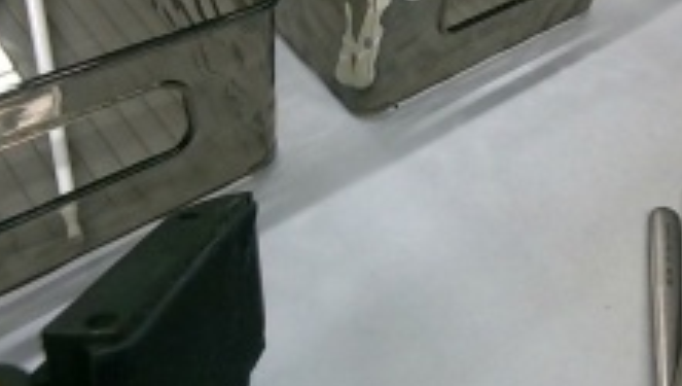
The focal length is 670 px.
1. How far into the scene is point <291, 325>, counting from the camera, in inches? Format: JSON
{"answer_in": 8.8}
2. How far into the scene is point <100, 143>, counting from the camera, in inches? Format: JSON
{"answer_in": 10.3}
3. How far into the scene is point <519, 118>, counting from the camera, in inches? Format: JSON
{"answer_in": 11.1}
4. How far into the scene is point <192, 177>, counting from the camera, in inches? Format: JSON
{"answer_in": 9.3}
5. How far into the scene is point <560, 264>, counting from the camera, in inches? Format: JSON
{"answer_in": 9.4}
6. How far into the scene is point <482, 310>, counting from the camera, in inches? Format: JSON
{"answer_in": 9.0}
